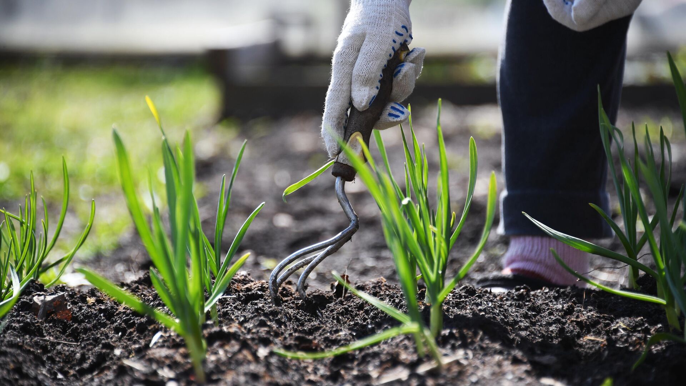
The garden tool near (343, 176) vs the green leaf near (354, 344): is the first one nearer the camera?
Answer: no
The green plant clump near (179, 247) vs the wooden handle near (367, 117): is the first one nearer the camera?
Answer: yes
The point at (396, 12) vs the point at (525, 246): is the first one nearer the camera?
Answer: yes
